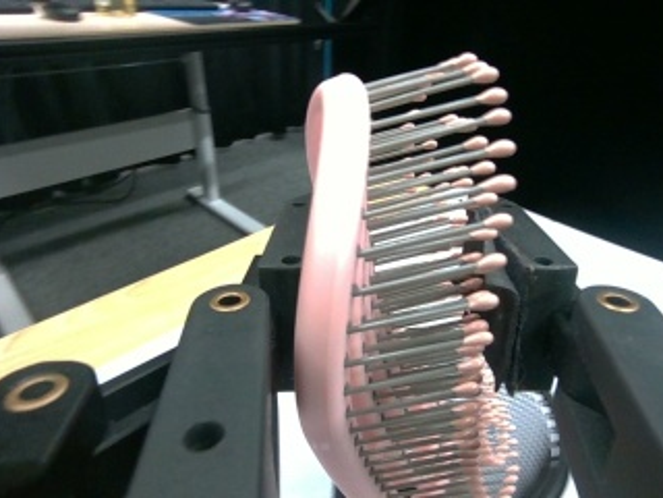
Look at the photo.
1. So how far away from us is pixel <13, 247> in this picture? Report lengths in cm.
159.5 cm
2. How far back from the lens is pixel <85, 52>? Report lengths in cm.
87.7 cm
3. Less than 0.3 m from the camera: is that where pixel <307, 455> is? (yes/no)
yes
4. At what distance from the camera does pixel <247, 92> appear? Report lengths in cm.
230.6 cm
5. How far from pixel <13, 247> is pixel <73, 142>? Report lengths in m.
0.444 m
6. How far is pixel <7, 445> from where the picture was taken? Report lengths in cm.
5.4 cm
